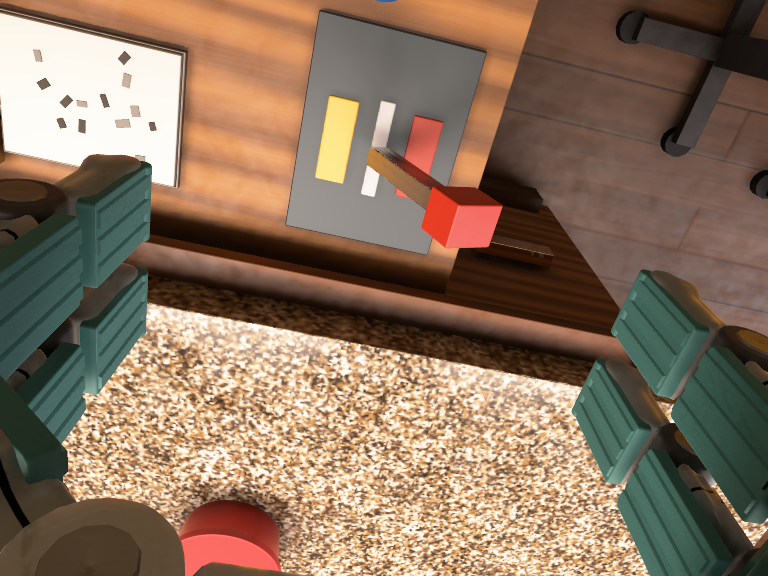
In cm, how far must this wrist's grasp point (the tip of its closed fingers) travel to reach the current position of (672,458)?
7.6

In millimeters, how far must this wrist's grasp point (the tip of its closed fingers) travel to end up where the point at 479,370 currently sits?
496

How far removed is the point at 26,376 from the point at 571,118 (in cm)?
150.3

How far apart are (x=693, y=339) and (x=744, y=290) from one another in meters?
1.833

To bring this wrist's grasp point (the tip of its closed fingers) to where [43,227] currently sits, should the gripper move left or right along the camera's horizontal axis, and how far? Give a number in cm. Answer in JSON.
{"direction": "left", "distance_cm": 5.7}

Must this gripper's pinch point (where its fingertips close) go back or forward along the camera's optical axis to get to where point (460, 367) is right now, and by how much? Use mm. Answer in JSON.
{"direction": "forward", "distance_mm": 475}

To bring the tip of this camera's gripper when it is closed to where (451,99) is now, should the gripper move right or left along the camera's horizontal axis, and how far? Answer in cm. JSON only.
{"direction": "right", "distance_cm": 6.9}

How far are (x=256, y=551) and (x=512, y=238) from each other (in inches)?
30.21

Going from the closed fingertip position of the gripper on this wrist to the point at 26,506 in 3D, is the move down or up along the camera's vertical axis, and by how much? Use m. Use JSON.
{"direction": "down", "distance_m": 0.018}

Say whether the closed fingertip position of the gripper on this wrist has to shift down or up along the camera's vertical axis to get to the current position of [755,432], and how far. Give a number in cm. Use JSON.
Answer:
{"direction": "down", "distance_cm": 2.2}

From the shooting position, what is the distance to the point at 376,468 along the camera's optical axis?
0.697m

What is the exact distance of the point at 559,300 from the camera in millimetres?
964

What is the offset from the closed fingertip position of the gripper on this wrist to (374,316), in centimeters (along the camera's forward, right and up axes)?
(50.9, -1.1, -3.0)

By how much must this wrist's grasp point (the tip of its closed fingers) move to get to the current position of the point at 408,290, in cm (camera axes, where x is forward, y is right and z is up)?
(50.5, 2.8, 0.0)

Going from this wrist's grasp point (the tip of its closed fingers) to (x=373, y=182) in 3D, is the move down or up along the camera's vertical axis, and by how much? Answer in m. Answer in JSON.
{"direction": "up", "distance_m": 0.119}

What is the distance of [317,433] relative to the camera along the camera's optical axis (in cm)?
67.0

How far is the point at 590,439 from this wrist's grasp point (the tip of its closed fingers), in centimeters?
6.6

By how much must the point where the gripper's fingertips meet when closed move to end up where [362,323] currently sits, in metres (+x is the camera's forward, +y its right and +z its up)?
(0.497, -0.025, -0.037)

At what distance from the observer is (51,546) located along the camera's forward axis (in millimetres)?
47

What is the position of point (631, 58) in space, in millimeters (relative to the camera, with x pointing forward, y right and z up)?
(1369, 592, 549)
